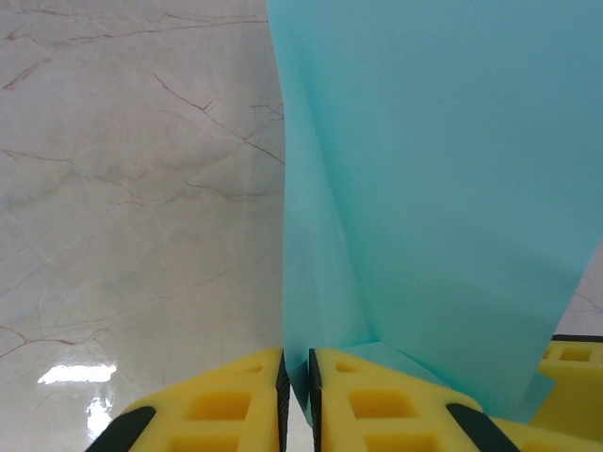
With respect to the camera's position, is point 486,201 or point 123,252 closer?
point 123,252

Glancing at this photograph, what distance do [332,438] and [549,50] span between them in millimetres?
135

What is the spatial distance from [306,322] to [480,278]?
6.4cm

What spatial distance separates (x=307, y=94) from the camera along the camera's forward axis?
0.369ft

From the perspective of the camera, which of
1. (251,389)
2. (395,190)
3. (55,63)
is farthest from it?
(395,190)

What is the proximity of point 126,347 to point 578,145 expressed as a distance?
0.525 feet

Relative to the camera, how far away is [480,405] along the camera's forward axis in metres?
0.12

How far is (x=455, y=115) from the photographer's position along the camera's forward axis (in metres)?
0.12

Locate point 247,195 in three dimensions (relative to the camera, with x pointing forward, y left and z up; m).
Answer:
(0.113, 0.015, 0.010)

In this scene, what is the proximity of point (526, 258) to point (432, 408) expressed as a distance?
0.09 metres

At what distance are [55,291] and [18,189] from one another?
2.9cm

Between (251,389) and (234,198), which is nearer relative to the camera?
(251,389)

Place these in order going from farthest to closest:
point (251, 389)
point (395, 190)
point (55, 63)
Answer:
point (395, 190)
point (55, 63)
point (251, 389)

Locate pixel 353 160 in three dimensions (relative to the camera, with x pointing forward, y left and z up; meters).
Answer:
(0.116, -0.018, 0.021)

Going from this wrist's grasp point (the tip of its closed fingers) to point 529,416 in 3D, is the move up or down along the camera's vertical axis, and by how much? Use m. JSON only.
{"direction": "down", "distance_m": 0.023}

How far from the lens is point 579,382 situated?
10.5 centimetres

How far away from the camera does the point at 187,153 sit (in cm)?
10.7

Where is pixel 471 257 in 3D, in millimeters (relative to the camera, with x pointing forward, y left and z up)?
(126, -60, -10)

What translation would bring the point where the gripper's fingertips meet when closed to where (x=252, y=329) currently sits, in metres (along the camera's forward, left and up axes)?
(0.024, 0.014, 0.003)

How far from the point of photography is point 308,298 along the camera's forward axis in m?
0.11

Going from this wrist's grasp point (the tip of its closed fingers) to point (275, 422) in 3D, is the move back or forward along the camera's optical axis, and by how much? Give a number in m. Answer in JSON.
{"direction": "back", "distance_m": 0.031}

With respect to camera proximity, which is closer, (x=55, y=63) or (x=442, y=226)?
(x=55, y=63)

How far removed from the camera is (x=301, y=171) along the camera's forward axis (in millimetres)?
114

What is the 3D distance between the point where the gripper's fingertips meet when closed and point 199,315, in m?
0.04

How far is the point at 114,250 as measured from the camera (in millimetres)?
104

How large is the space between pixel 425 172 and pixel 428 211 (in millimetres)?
13

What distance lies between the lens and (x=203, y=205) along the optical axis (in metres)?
0.11
